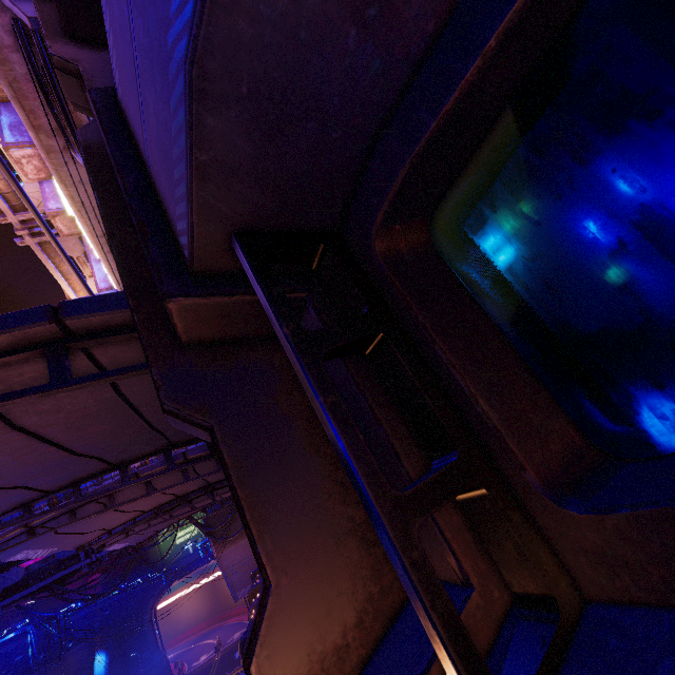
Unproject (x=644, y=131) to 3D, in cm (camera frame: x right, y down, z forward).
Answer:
(72, -48, 79)

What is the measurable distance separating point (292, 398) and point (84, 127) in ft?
7.51

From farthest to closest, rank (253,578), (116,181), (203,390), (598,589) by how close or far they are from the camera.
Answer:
(253,578)
(116,181)
(203,390)
(598,589)

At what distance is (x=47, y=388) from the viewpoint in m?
2.30

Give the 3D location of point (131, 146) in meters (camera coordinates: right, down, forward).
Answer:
(-1.04, -0.96, 1.70)

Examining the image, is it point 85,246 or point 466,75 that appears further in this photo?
point 85,246

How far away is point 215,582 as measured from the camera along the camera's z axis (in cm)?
6956

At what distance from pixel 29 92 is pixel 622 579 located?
269 inches

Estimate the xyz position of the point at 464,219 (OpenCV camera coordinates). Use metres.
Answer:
(0.45, -0.42, 1.20)

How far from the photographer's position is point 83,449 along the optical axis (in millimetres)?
4266

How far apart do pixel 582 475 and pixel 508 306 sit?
54 cm

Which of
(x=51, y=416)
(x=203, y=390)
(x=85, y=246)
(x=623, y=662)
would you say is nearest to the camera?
(x=623, y=662)

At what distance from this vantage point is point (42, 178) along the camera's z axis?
250 inches

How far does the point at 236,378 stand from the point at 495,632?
1318 mm

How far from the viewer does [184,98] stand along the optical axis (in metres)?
0.90

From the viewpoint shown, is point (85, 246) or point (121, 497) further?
point (85, 246)

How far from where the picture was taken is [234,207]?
1.17 metres

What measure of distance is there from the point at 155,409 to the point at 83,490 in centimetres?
2266

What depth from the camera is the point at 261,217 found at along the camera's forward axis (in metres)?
1.23

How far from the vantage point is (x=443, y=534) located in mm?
1119

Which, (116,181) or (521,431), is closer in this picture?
(521,431)

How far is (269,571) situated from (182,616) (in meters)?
98.1

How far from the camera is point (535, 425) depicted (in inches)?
40.2
